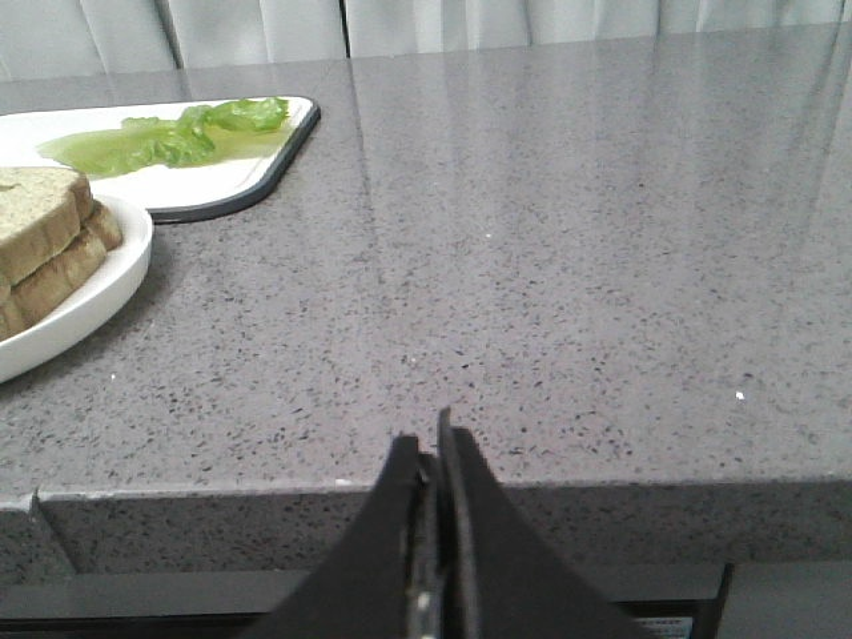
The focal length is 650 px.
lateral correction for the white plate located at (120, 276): Left
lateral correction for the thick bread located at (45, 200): Left
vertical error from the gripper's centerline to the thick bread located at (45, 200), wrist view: 9 millimetres up
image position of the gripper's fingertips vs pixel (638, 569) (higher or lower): Higher
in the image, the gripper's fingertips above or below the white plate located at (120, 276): Below
